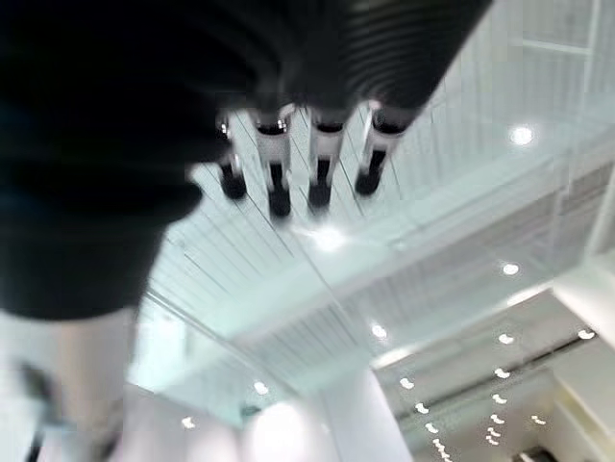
Has point (x=405, y=129) got more than 0.06 m of space between it and the camera?
Answer: Yes
How long would a straight line from point (x=552, y=161) to point (x=482, y=143) be?
Answer: 0.49 m
Tell me the distance between the camera and point (x=538, y=44).
Answer: 1.33 m
Depth check: is point (x=513, y=111) in front of point (x=461, y=188) from the camera's point of view?
Answer: Yes
From the camera, how far is point (x=428, y=24)?
Answer: 0.07 m
How far away does point (x=482, y=143) sit from the point where this was shot?
Answer: 1.63 m
If you measured straight from point (x=428, y=24) to point (x=513, y=111) with a ruler, what would you get?
Answer: 1.91 m
